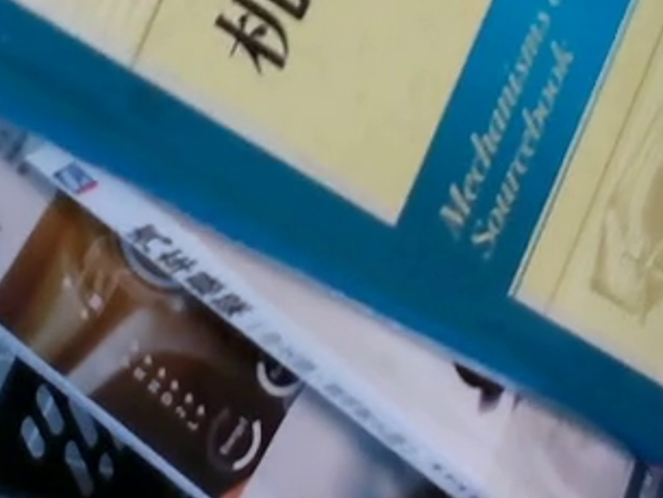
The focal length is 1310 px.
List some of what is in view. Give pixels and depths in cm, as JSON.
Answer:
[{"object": "book", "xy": [433, 27], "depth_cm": 28.0}]

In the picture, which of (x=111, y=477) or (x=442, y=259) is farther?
(x=111, y=477)

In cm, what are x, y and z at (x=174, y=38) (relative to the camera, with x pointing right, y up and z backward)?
(-2.8, 3.8, -23.5)

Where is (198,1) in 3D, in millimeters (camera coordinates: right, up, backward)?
(-24, 45, -238)

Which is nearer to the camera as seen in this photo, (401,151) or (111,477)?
(401,151)

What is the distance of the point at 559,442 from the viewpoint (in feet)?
1.108

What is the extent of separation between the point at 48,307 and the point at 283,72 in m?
0.101

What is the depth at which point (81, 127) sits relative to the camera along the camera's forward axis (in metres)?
0.224

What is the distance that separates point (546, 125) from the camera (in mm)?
307

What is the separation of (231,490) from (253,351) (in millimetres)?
41

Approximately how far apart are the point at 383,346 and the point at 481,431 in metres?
0.040

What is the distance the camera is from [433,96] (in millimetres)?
281

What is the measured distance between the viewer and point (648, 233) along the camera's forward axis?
13.22 inches

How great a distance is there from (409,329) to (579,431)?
0.243 ft

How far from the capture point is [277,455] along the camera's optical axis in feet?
1.251

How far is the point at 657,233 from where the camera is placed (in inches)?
13.30

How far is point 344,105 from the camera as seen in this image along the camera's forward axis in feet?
0.865

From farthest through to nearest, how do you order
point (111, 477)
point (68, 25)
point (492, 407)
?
point (111, 477)
point (492, 407)
point (68, 25)
